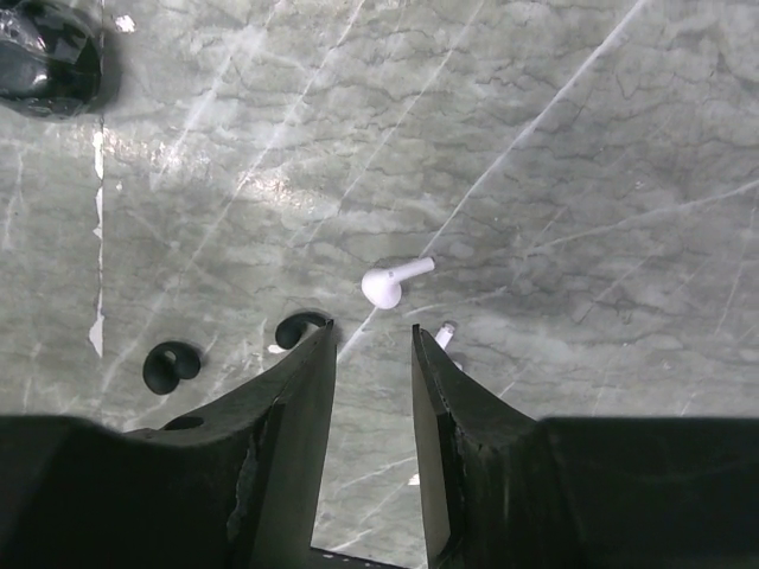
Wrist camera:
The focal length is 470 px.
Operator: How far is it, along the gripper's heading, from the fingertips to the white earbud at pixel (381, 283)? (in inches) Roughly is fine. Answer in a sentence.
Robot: Only counting the approach direction, the white earbud at pixel (381, 283) is forward of the fingertip plane by 2 inches.
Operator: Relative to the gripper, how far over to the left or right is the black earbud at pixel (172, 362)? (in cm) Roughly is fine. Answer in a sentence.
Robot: Laterally, the black earbud at pixel (172, 362) lies away from the gripper tips by 10 centimetres to the left.
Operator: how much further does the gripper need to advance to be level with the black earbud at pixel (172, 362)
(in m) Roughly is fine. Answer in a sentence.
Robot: Along the gripper's pointing direction, the black earbud at pixel (172, 362) lies ahead of the fingertips by 0.03 metres.
